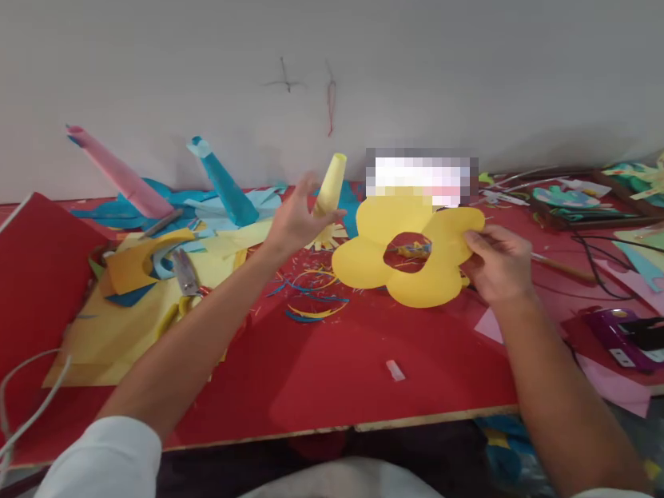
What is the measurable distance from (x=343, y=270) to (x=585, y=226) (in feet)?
1.75

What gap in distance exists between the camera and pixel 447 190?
532 mm

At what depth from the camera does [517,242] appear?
1.054 feet

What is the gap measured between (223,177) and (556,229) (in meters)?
0.64

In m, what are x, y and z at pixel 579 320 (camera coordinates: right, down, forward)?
(0.369, 0.142, 0.382)

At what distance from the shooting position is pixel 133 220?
49.5 centimetres

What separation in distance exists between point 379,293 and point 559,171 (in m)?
0.64

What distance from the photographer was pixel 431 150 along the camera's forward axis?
1.746 feet

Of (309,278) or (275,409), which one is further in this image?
(309,278)

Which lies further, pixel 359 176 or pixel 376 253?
pixel 359 176

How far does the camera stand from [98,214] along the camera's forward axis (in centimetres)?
48.5

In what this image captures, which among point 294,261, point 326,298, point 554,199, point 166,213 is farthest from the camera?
point 554,199

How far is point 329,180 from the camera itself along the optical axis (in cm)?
32.9

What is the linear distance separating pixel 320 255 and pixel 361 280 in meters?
0.12

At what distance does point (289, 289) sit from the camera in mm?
399

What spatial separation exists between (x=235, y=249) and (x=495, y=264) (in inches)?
15.69

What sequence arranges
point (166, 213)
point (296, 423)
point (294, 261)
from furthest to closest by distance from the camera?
point (166, 213)
point (294, 261)
point (296, 423)

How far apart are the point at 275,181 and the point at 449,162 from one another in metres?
0.36

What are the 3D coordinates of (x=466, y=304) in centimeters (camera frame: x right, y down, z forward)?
(21.0, 11.4, 39.5)

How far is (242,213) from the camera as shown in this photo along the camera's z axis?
47.8 cm

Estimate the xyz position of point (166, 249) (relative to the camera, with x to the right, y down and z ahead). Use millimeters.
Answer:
(-296, 2, 442)

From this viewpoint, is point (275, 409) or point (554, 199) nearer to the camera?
point (275, 409)

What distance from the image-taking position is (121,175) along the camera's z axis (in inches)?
15.61
